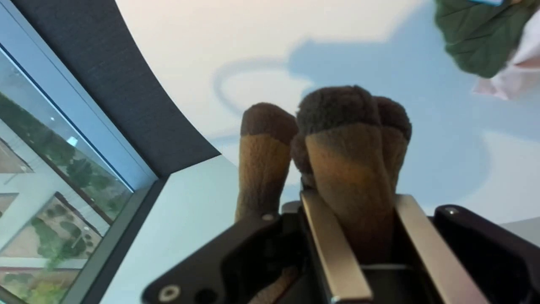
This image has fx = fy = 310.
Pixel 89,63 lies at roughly one hundred forty-six centimetres from the camera.
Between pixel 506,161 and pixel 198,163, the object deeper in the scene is pixel 198,163.
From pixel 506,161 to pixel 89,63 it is one hundred sixty-three centimetres.
